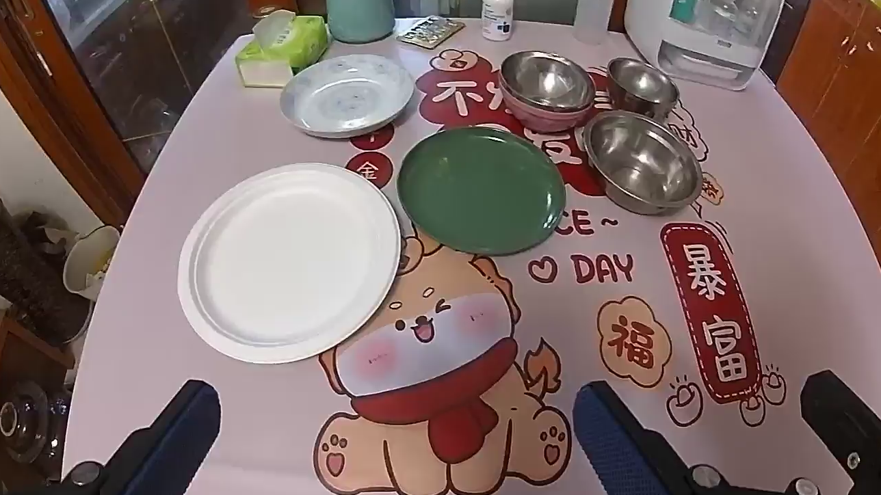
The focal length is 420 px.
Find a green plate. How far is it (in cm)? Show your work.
Pixel: (484, 192)
Edge pixels: (404, 160), (557, 221)
Size in pixels = sqrt((557 - 404)^2 + (221 - 160)^2) = 165 px
Real size ≈ 17.5 cm
Distance from the camera = focal length * real size / size in pixels = 420 * 17.5 / 165 = 44.5 cm
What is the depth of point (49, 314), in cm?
107.7
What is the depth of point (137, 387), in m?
0.351
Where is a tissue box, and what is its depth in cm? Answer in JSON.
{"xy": [283, 46], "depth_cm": 54.7}
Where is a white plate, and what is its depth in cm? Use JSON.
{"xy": [291, 260], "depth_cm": 41.4}
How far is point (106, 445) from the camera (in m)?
0.318
